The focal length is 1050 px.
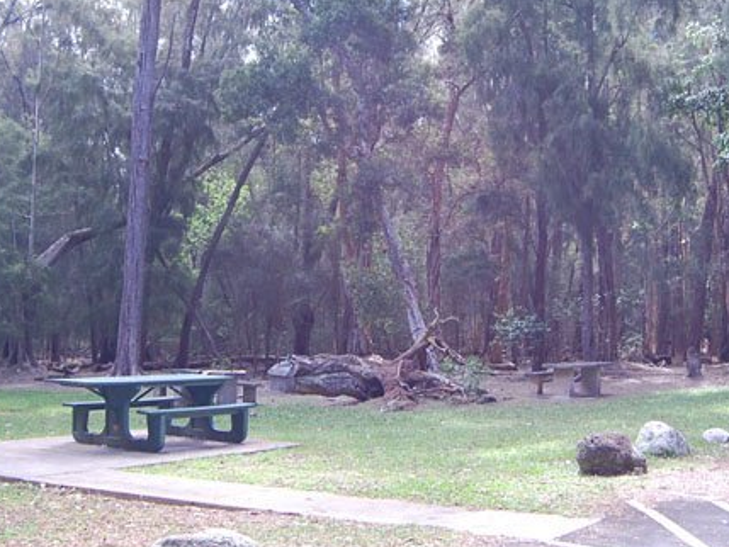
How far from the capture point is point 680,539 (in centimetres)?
649

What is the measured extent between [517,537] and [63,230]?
26.8 metres

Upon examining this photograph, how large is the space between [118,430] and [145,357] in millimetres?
20110

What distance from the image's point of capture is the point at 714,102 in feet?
72.4

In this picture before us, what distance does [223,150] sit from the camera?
32853 mm

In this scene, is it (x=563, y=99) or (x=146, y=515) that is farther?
(x=563, y=99)

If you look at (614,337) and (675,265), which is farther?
(675,265)

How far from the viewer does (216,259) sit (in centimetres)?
3193

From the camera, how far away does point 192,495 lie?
314 inches

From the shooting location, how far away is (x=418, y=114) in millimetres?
23688

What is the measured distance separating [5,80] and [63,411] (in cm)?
2257

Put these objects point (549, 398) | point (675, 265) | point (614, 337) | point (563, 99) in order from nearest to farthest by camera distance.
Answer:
point (549, 398) < point (563, 99) < point (614, 337) < point (675, 265)

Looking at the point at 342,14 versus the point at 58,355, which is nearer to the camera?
the point at 342,14

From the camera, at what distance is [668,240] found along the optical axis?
1408 inches

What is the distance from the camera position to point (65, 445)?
1150cm

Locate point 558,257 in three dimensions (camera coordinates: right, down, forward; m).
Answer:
(6.30, -0.54, 34.08)

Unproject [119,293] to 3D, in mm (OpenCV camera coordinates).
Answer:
(-6748, 521, 29119)

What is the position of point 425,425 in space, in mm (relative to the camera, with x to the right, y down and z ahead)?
(850, 2095, 14710)

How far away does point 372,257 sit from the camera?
31.4 metres

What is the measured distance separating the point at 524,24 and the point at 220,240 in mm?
11394

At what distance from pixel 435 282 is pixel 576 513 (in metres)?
20.8

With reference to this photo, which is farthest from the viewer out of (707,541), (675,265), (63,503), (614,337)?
(675,265)

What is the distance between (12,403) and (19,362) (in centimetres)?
1102
